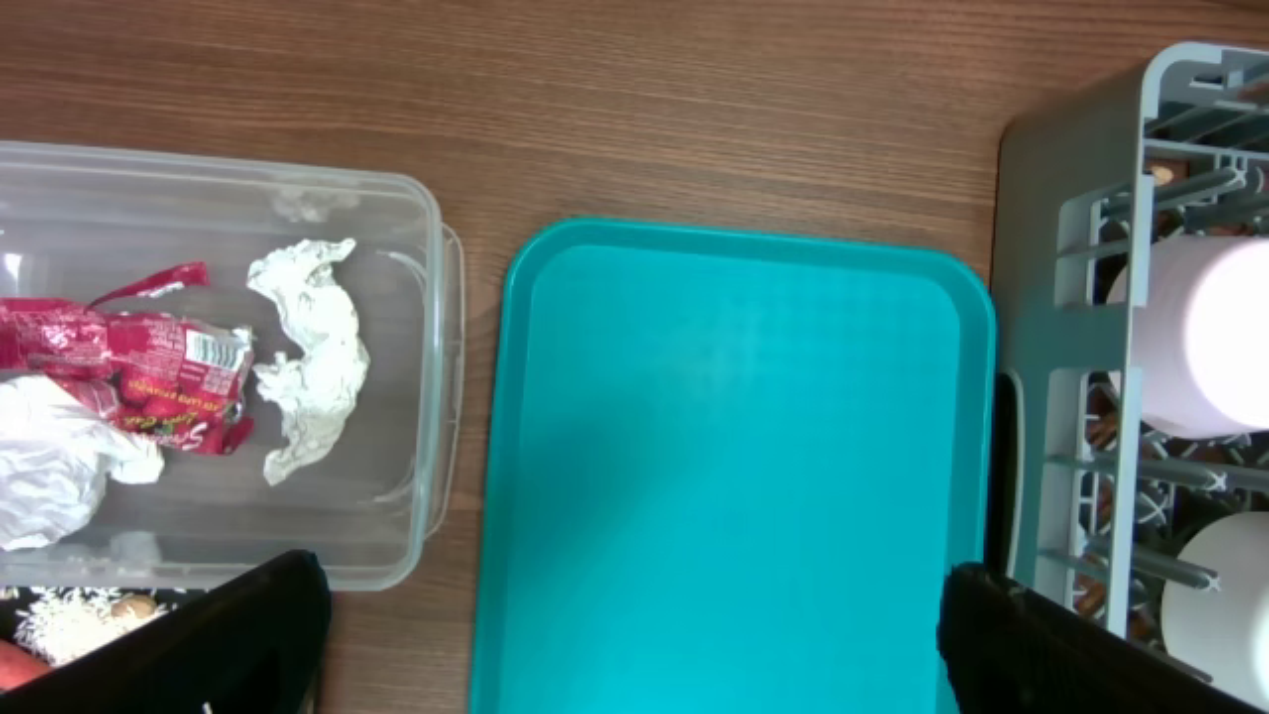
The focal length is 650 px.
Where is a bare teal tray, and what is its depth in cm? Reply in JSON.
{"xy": [736, 437], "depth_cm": 40.0}
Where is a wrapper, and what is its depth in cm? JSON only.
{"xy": [121, 357], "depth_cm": 34.5}
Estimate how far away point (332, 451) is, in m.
0.38
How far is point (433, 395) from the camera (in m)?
0.29
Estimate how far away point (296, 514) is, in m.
0.37
